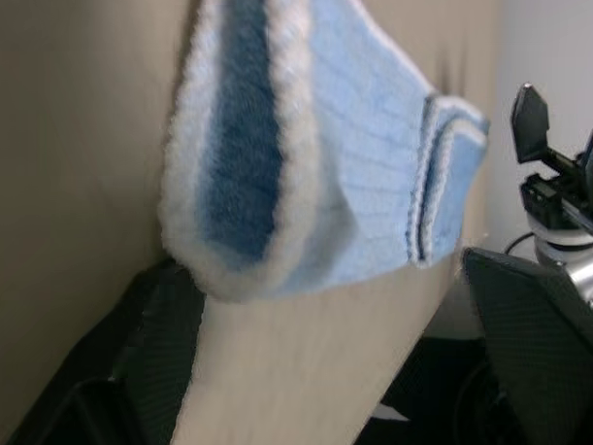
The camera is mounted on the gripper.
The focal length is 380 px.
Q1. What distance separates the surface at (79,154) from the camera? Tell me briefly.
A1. 6.8 cm or so.

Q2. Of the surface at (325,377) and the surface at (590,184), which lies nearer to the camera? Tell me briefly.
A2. the surface at (325,377)

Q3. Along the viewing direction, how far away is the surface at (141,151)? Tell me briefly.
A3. Roughly 7.7 cm from the viewpoint.

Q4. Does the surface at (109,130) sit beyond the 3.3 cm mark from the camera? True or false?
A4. True

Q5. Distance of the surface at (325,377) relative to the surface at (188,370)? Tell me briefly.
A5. Around 10.3 cm, point to point.

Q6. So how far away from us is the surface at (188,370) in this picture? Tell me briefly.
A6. Estimated at 8.0 cm.

